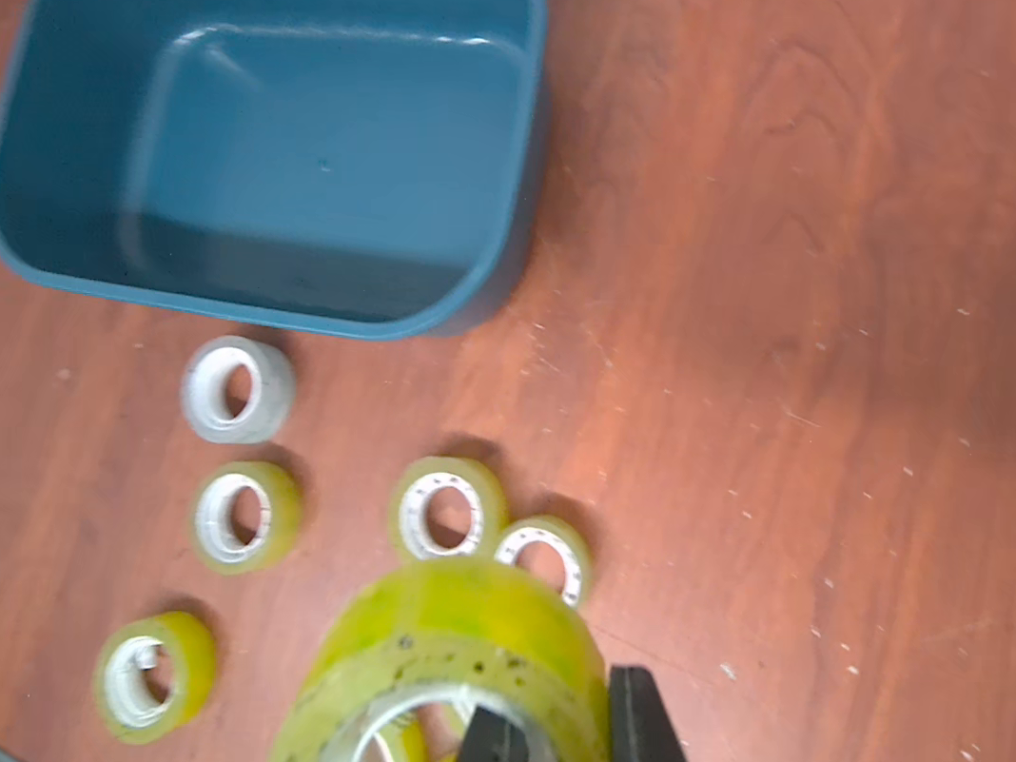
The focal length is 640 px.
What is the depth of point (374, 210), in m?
0.309
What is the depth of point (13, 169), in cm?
29.0
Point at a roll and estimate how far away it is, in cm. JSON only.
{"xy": [229, 555], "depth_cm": 28.6}
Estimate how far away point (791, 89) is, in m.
0.286
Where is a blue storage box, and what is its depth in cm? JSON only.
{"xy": [267, 150], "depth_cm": 32.6}
